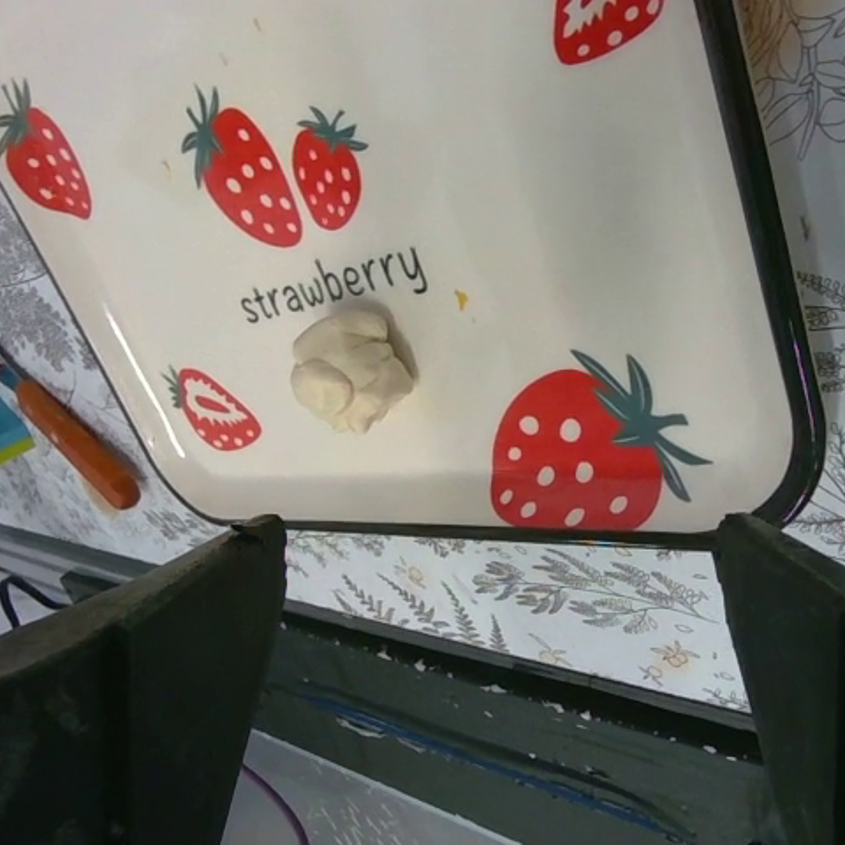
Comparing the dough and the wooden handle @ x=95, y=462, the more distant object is the wooden handle.
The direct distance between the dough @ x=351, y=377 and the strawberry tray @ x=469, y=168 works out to three inches.
